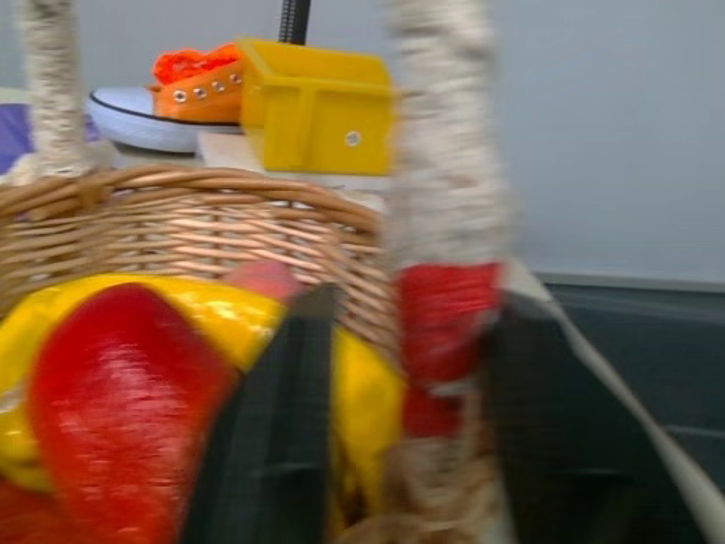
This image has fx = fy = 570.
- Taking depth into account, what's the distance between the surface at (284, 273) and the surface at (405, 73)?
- About 6.6 inches.
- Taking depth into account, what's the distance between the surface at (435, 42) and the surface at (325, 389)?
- About 2.1 inches.
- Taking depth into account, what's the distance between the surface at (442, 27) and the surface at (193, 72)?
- About 19.7 inches.
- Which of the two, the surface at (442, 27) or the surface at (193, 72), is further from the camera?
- The surface at (193, 72).
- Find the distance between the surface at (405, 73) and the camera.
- About 3.4 inches.
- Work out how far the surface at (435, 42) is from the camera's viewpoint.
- About 3.3 inches.
